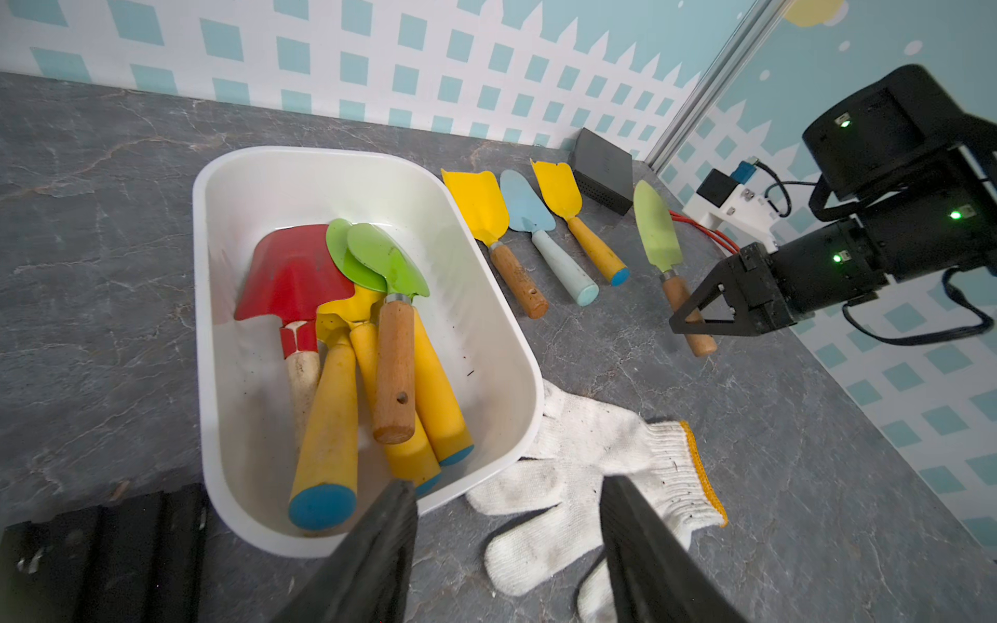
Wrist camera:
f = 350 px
**If this image is rotated 90 degrees clockwise, would the yellow shovel located at 557,186 end up below or above the gripper? Return JSON.**
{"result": "below"}

**Is it wrong to say the white glove isn't to the right of the red shovel located at 294,275? Return JSON.**
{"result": "yes"}

**Splitting the image down the middle and listing items per half, on which half's list, right or left, does the storage box located at 201,270 not appear? Return JSON.**
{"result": "right"}

**Tap the red shovel located at 294,275 on its side nearest the white glove. Does it scoot right or left as the camera sees it? Return JSON.**
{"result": "left"}

**Under the convention that brightness falls off with distance from the lens in a depth image, which object shows up more dimly, the red shovel located at 294,275 or the yellow shovel located at 557,186? Return JSON.**
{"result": "the yellow shovel"}

**Suppose you list the objects from nearest to farthest relative to the camera. Is the yellow shovel located at 557,186 listed later than the white glove? Return JSON.**
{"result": "yes"}

